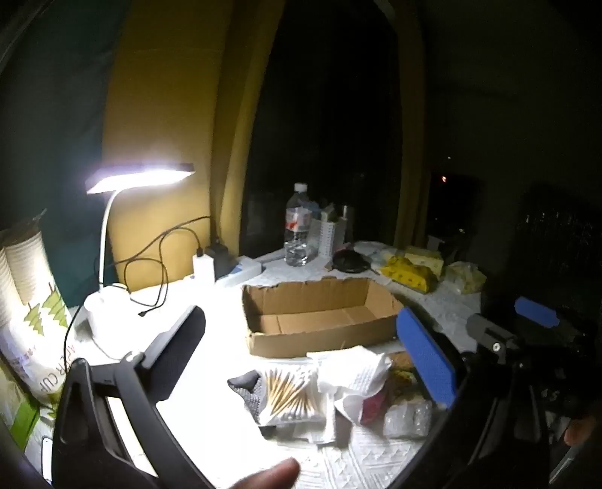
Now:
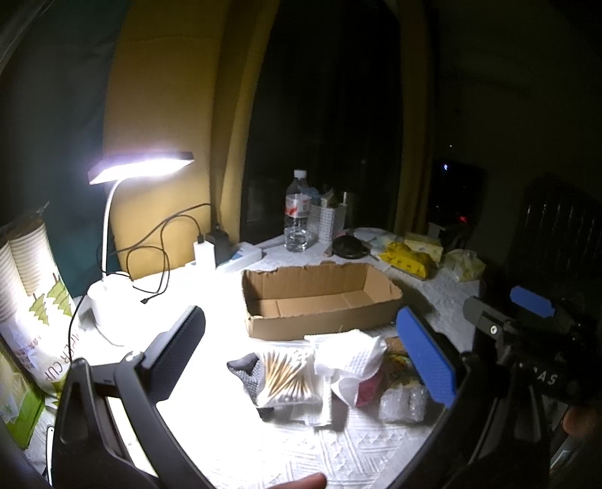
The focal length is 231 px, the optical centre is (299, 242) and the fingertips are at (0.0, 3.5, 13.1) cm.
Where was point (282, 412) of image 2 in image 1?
[285, 430]
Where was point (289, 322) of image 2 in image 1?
[291, 339]
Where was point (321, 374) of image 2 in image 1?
[324, 392]
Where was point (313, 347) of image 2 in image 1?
[316, 364]
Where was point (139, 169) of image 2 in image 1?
[138, 179]
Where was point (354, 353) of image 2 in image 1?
[358, 370]
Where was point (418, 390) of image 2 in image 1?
[423, 405]
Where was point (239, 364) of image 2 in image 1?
[240, 382]
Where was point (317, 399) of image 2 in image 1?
[320, 417]
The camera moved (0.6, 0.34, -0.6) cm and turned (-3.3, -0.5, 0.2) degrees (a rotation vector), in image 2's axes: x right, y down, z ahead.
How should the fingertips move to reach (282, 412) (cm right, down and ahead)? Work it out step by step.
Match in image 1: (285, 430)
Lens distortion: too large to triangulate
Depth by eye ≈ 22.2 cm
Right of the camera ≈ -2.0 cm
Down from the camera ≈ 20.3 cm
Offset = (right, down, depth) - fingertips = (-2.0, 20.3, 22.2) - (0.0, 3.5, 13.1) = (-2.0, 16.8, 9.1) cm
Between the fingers? no
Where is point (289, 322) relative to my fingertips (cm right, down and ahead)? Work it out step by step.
Match in image 1: (291, 339)
Lens distortion: small
Without the rotation = (291, 339) rotated by (3.3, 0.5, -0.2) degrees = (293, 324)
Disparity in x = 293 - 289 = 4 px, too small to triangulate
Depth by eye ≈ 30.9 cm
Right of the camera ≈ -1.3 cm
Down from the camera ≈ 11.1 cm
Offset = (right, down, depth) - fingertips = (-1.3, 11.1, 30.9) - (0.0, 3.5, 13.1) = (-1.3, 7.6, 17.8) cm
Between the fingers? no
